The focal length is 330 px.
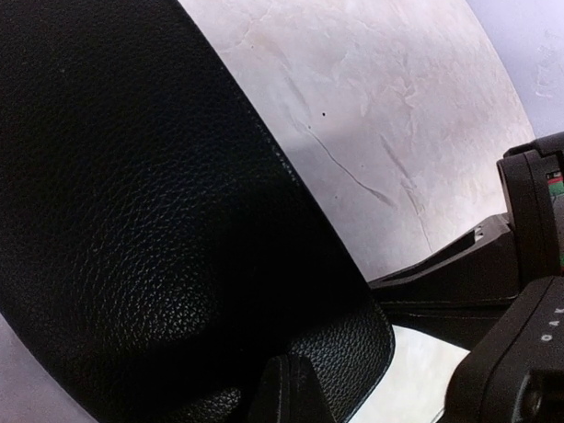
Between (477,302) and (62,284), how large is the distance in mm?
129

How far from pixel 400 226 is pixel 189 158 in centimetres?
13.4

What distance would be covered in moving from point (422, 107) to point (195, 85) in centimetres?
19.3

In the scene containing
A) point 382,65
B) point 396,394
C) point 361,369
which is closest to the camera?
point 361,369

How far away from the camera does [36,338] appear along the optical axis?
69 millimetres

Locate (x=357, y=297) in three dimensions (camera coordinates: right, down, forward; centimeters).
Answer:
(2.8, 3.2, 11.6)

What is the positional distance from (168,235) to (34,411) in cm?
8.7

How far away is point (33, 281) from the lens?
7.1 cm

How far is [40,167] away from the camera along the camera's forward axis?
0.07 metres

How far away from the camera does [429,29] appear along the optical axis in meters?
0.28

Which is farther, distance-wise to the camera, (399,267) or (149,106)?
(399,267)

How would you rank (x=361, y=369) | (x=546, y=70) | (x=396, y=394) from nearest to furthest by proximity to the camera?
(x=361, y=369), (x=396, y=394), (x=546, y=70)

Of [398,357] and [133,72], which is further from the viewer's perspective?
[398,357]

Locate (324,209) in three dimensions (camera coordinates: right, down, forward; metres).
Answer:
(0.021, -0.001, 0.157)

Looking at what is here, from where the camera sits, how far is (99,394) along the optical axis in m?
0.07

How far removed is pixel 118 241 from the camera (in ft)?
0.27

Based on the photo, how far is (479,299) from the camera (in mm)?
92

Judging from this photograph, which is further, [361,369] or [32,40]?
[361,369]

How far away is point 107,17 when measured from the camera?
0.288 feet

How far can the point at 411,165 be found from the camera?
0.664 ft

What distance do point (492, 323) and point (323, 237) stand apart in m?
0.07

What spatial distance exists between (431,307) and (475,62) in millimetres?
374

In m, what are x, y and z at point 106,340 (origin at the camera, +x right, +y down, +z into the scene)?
(-0.049, 0.036, 0.077)
